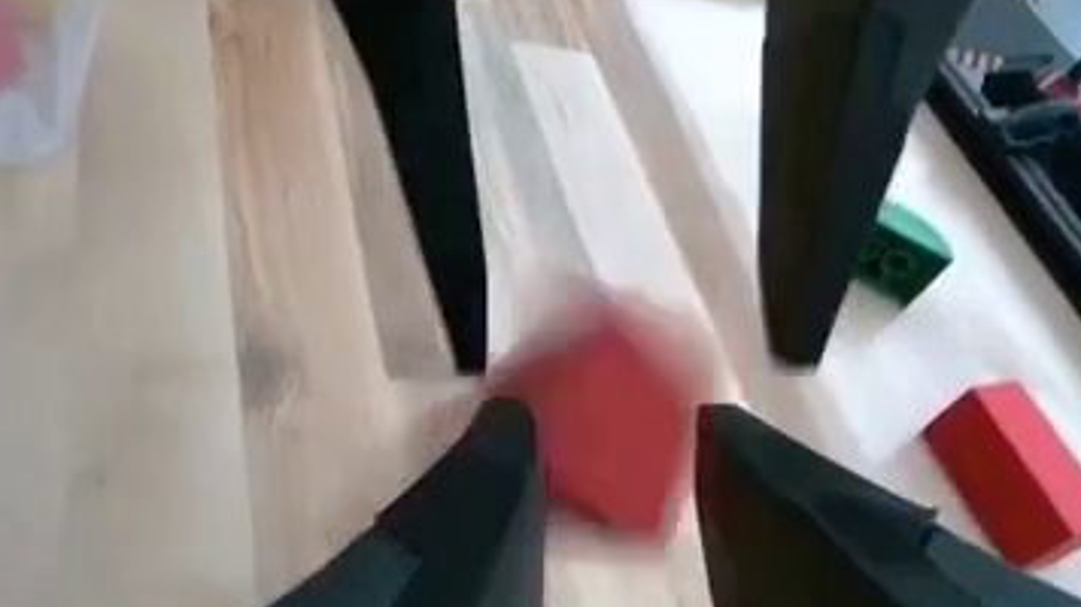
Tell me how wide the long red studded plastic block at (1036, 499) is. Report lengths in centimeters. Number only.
4.0
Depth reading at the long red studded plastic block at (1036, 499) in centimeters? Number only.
33.8
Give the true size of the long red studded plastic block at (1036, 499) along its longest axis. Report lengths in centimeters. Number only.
6.2
